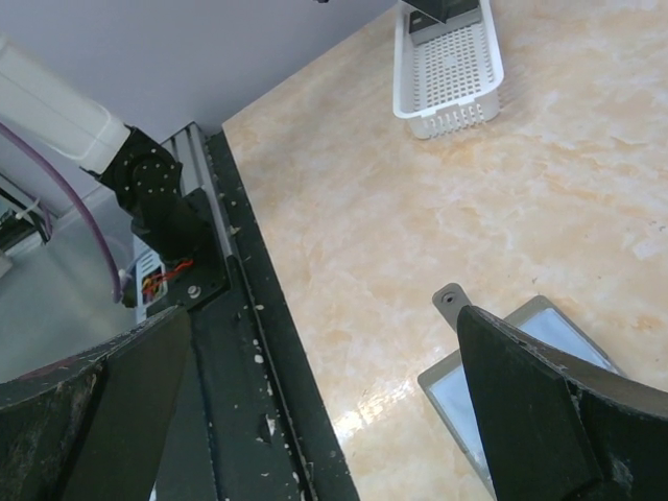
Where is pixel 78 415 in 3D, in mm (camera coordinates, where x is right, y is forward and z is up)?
(-47, 82, -30)

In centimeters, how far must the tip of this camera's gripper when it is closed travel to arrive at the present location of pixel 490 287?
21.8

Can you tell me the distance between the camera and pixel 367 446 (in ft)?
0.991

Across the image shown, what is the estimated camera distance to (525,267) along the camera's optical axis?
32.8cm

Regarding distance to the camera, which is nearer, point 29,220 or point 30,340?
point 30,340

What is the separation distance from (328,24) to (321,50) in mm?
41

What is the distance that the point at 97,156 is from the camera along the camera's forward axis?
405 millimetres

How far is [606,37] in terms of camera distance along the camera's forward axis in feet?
1.428

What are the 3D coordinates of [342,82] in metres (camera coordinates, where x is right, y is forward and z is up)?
(0.012, 0.610, 0.226)

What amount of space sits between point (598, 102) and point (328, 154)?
10.77 inches

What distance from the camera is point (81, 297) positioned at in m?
0.575

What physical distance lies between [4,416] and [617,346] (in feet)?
0.992

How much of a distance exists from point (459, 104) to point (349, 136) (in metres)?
0.152

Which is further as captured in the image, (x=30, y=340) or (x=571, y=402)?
(x=30, y=340)

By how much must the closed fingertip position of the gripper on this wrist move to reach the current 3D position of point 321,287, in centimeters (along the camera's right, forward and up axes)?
(-0.7, 25.7, -1.2)

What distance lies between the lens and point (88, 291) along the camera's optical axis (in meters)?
0.578

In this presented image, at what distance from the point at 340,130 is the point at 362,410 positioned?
13.42 inches

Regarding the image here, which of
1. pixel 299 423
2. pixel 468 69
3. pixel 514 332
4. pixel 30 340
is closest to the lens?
pixel 514 332

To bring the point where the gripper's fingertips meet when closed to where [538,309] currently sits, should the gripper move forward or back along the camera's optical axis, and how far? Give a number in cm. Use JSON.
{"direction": "forward", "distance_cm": 15.1}

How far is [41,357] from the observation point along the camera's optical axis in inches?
21.03

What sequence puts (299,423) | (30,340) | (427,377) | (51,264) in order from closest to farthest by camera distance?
1. (427,377)
2. (299,423)
3. (30,340)
4. (51,264)

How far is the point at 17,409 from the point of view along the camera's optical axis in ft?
0.224

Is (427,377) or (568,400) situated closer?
(568,400)

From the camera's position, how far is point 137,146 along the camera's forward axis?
16.75 inches

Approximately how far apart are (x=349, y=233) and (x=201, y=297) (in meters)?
0.163

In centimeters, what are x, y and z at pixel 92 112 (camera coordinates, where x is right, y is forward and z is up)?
(-21.3, 39.6, 12.2)

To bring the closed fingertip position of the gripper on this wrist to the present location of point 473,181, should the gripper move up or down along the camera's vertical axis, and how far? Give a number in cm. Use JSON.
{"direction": "up", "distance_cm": 8.3}
